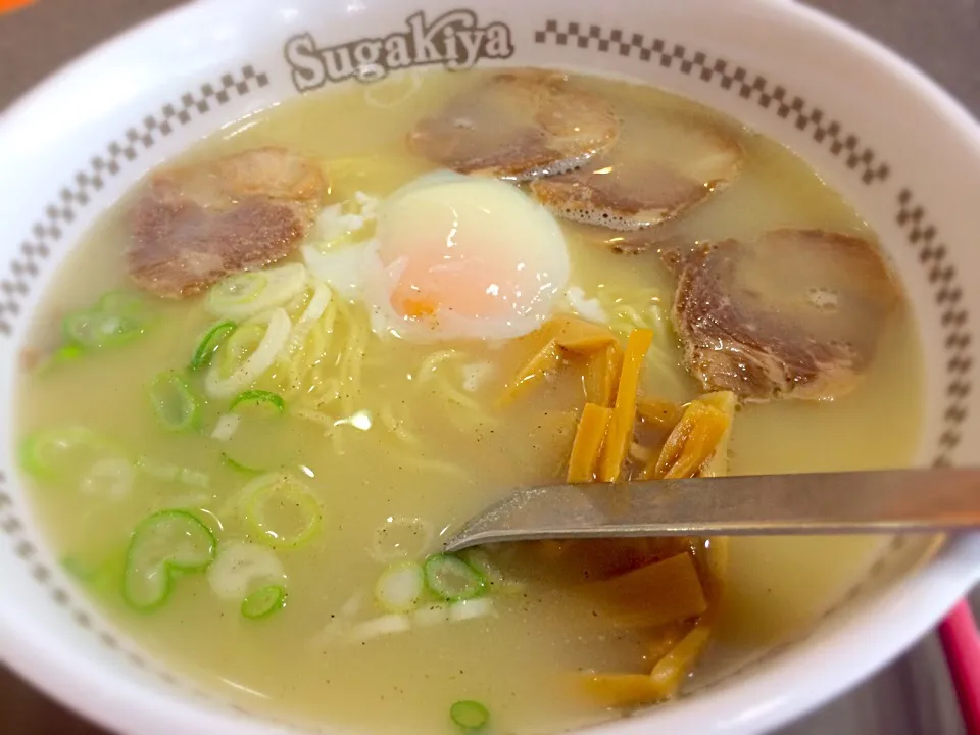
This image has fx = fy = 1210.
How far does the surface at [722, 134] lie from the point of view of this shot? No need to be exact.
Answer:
26 centimeters
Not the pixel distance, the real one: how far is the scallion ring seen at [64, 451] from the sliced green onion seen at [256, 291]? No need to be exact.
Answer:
5 centimeters
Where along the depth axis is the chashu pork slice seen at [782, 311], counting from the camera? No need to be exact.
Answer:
23 centimeters
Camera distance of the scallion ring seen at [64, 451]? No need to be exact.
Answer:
22 centimeters
